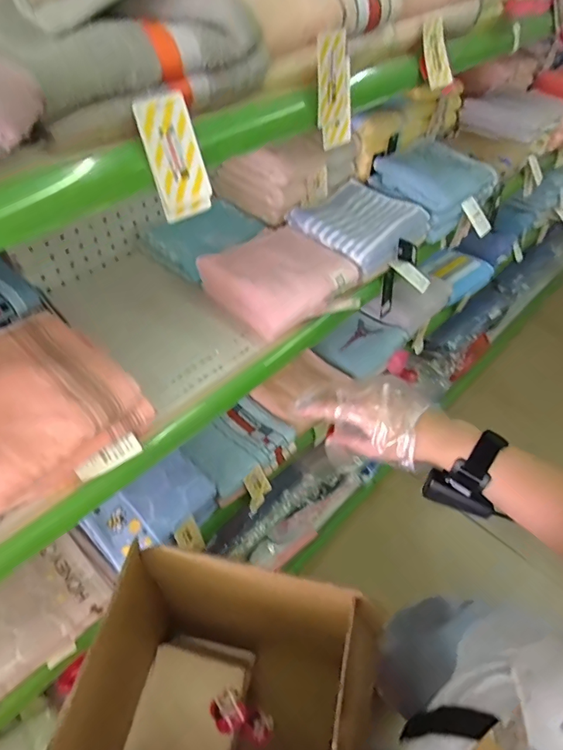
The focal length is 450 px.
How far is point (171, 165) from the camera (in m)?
0.33
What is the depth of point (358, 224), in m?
0.76
